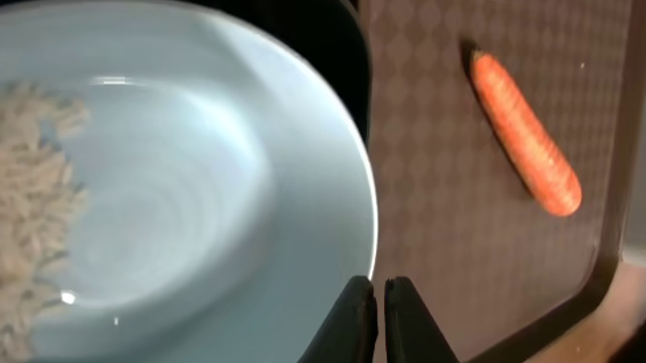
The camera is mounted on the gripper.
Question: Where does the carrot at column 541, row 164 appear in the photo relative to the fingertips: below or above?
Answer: In the photo, the carrot at column 541, row 164 is above the fingertips.

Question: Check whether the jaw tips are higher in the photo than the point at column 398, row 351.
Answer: Yes.

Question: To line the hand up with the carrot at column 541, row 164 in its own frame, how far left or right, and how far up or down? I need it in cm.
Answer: Move 9.0cm right and 4.3cm down.

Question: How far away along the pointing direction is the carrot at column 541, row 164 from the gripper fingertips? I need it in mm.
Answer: 143mm more.

